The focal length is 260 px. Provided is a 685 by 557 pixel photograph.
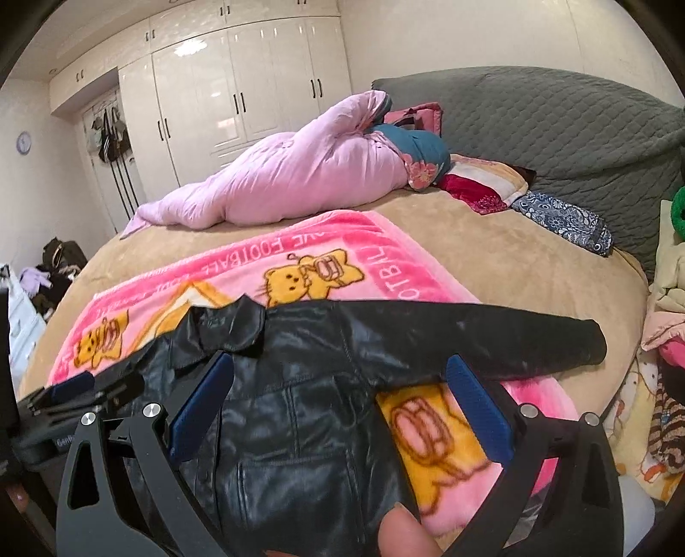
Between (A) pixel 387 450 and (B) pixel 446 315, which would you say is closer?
(A) pixel 387 450

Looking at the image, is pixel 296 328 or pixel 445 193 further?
pixel 445 193

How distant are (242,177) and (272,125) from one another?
1.927 meters

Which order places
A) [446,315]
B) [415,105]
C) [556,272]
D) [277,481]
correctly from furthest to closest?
[415,105], [556,272], [446,315], [277,481]

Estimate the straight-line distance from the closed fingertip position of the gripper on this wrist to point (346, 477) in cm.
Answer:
18.9

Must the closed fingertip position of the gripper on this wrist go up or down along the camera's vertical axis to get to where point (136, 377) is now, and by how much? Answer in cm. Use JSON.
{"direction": "down", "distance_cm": 3.6}

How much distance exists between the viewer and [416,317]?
38.4 centimetres

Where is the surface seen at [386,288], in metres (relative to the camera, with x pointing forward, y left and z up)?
(0.491, -0.087, -0.013)

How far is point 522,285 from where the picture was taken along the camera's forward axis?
44.6cm

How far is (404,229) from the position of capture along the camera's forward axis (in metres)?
0.721

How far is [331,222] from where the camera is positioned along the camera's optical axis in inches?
30.18

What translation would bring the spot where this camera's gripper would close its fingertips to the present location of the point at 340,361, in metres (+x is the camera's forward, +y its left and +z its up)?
(0.217, 0.001, -0.072)

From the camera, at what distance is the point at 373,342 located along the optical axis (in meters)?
0.357

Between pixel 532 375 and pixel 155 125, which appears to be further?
pixel 155 125

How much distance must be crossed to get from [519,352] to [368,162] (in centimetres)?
77.7

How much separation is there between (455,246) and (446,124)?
986 millimetres

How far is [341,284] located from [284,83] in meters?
2.546

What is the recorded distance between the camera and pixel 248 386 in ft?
1.139

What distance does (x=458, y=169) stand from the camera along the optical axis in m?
0.922

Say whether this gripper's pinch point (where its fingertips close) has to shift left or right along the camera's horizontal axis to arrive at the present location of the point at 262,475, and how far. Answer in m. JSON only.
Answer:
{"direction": "left", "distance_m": 0.089}

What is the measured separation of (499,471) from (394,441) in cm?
13.3

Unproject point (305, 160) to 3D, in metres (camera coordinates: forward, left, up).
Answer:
(0.755, 0.110, 0.381)

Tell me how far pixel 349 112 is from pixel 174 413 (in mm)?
1021

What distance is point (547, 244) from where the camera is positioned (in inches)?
22.05

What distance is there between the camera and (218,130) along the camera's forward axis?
2.047m

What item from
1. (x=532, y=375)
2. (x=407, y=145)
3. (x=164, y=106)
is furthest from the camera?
(x=164, y=106)

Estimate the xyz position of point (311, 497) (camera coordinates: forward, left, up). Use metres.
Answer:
(0.203, 0.030, -0.223)
